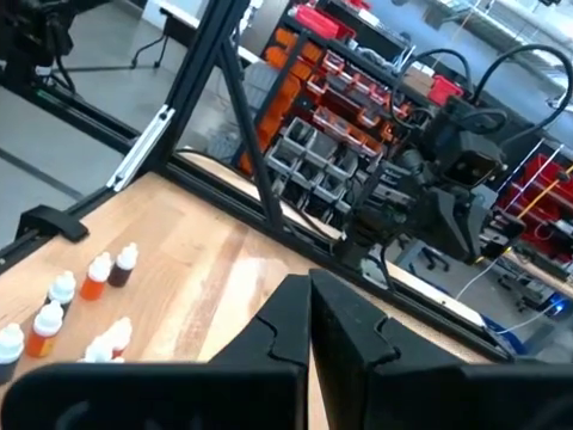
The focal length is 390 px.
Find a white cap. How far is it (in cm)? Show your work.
Position in the image: (47, 326)
Endpoints: (41, 335), (58, 302)
Span in the image = sqrt((58 - 41)^2 + (335 - 302)^2) = 37 px
Physical span ≈ 2.6 cm
Depth = focal length * physical span / span in the image = 390 * 2.6 / 37 = 27.4 cm
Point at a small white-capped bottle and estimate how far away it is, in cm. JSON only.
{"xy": [7, 346], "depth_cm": 24.7}
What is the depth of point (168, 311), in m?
0.394
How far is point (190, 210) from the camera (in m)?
0.582
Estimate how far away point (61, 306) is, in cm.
30.9
